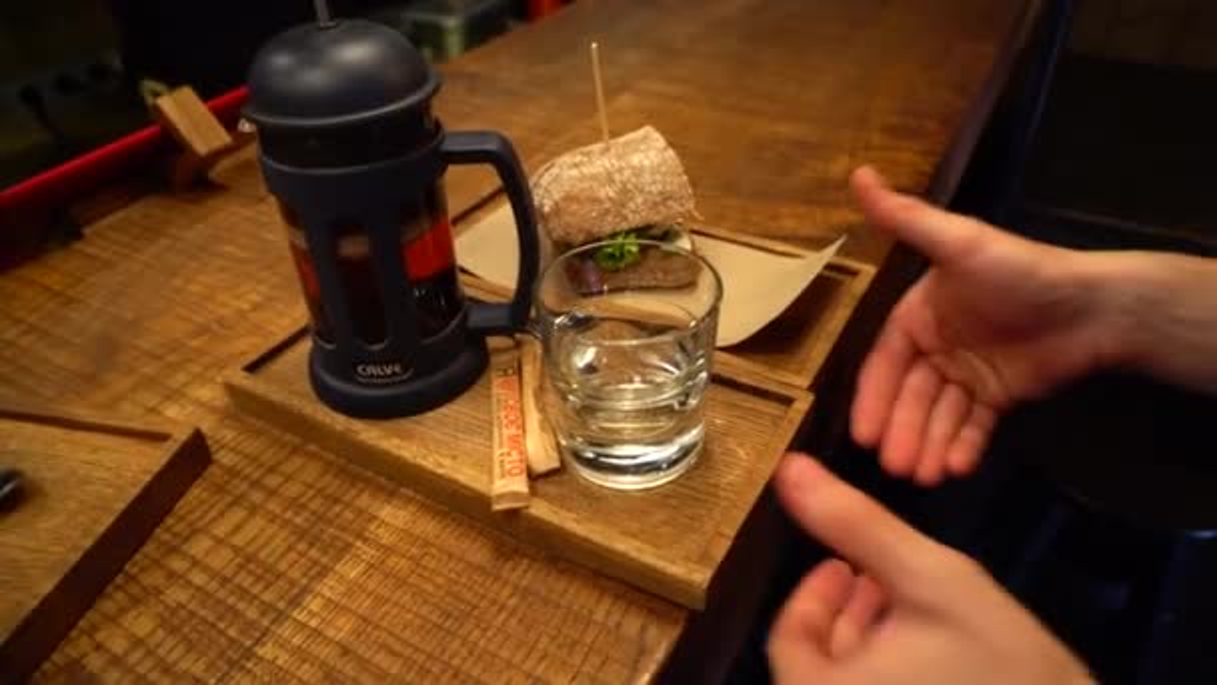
### Guess the length of the clear glass tumbler seen at [627, 359]. In inches, please.
4.0 inches

### Judging by the image, how wide do you think the clear glass tumbler seen at [627, 359] is (inches)?
2.7 inches

### which is deeper the wooden skewer seen at [599, 91] or the clear glass tumbler seen at [627, 359]
the wooden skewer

